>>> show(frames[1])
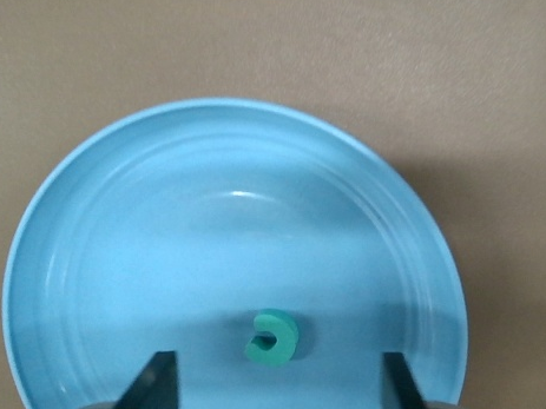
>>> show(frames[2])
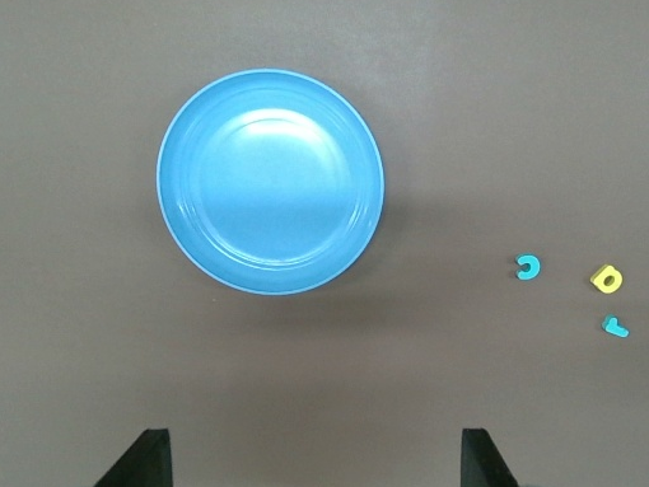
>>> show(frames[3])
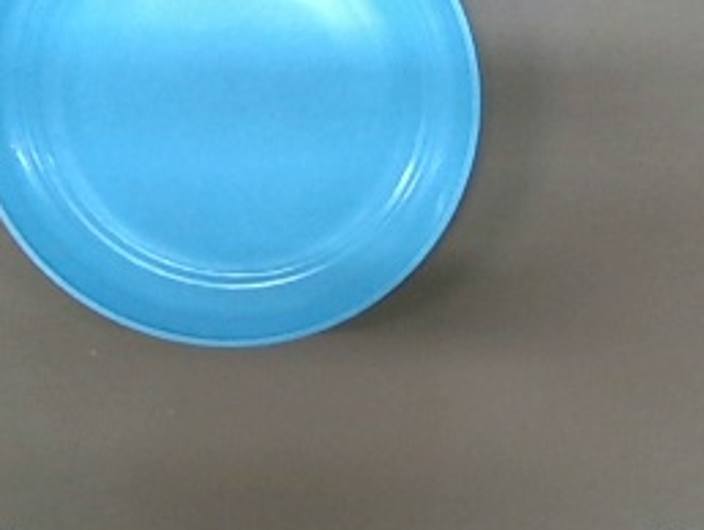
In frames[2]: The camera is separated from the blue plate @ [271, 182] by 45.7 cm.
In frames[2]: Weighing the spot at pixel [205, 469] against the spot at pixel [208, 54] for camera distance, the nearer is the spot at pixel [208, 54].
